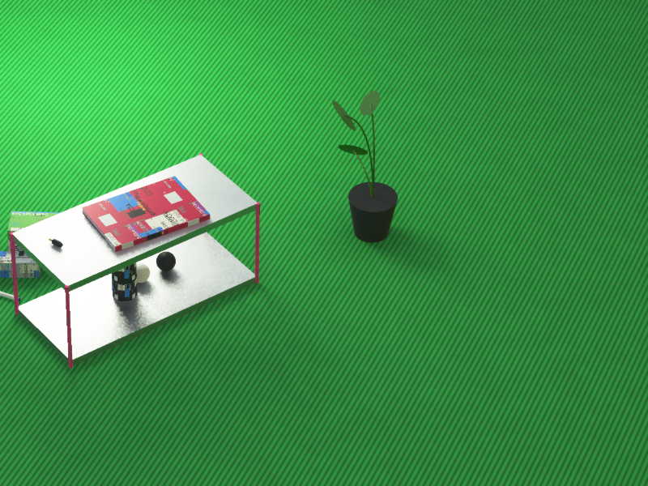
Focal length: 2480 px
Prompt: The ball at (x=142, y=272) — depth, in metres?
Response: The ball at (x=142, y=272) sits 5.27 m from the camera.

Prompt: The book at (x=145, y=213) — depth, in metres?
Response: The book at (x=145, y=213) sits 5.15 m from the camera.

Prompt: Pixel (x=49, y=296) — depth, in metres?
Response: Pixel (x=49, y=296) sits 5.26 m from the camera.

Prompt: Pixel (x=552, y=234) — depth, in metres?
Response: Pixel (x=552, y=234) sits 5.50 m from the camera.

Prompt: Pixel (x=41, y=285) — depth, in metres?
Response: Pixel (x=41, y=285) sits 5.31 m from the camera.

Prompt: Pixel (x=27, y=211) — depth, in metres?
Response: Pixel (x=27, y=211) sits 5.37 m from the camera.

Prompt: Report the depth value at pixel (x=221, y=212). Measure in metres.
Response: The depth of pixel (x=221, y=212) is 5.18 m.

